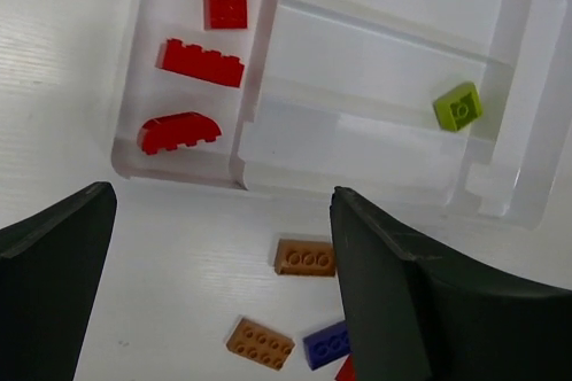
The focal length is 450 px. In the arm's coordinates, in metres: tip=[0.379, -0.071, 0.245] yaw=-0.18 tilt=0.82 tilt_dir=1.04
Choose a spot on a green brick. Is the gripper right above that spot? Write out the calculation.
Green brick: pixel (458, 108)
Where the gripper would land: (130, 129)
Offset right in the picture ≈ 0.314 m
Offset up in the picture ≈ 0.015 m
Picture right, in the arm's axes = (cos(yaw), sin(yaw)) = (cos(-0.18), sin(-0.18)) = (0.984, -0.179)
Picture up, in the arm's axes = (-sin(yaw), cos(yaw)) = (0.179, 0.984)
Move = offset right × picture right + offset up × picture up = 0.314 × (0.984, -0.179) + 0.015 × (0.179, 0.984) = (0.312, -0.041) m
Target = tip + move = (0.379, -0.071) + (0.312, -0.041) = (0.691, -0.112) m
Distance to move = √(0.312² + (-0.041)²) = 0.315 m
Lined up (within 0.02 m)? 0.315 ≥ 0.02, so no
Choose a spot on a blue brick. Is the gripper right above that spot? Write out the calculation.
Blue brick: pixel (325, 345)
Where the gripper would land: (130, 129)
Offset right in the picture ≈ 0.188 m
Offset up in the picture ≈ -0.226 m
Picture right, in the arm's axes = (cos(yaw), sin(yaw)) = (cos(-0.18), sin(-0.18)) = (0.984, -0.179)
Picture up, in the arm's axes = (-sin(yaw), cos(yaw)) = (0.179, 0.984)
Move = offset right × picture right + offset up × picture up = 0.188 × (0.984, -0.179) + (-0.226) × (0.179, 0.984) = (0.145, -0.256) m
Target = tip + move = (0.379, -0.071) + (0.145, -0.256) = (0.524, -0.327) m
Distance to move = √(0.145² + (-0.256)²) = 0.294 m
Lined up (within 0.02 m)? 0.294 ≥ 0.02, so no
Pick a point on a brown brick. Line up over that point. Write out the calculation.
Brown brick: pixel (298, 257)
Where the gripper would land: (130, 129)
Offset right in the picture ≈ 0.153 m
Offset up in the picture ≈ -0.127 m
Picture right, in the arm's axes = (cos(yaw), sin(yaw)) = (cos(-0.18), sin(-0.18)) = (0.984, -0.179)
Picture up, in the arm's axes = (-sin(yaw), cos(yaw)) = (0.179, 0.984)
Move = offset right × picture right + offset up × picture up = 0.153 × (0.984, -0.179) + (-0.127) × (0.179, 0.984) = (0.128, -0.152) m
Target = tip + move = (0.379, -0.071) + (0.128, -0.152) = (0.507, -0.223) m
Distance to move = √(0.128² + (-0.152)²) = 0.199 m
Lined up before moving (within 0.02 m)? 0.199 ≥ 0.02, so no
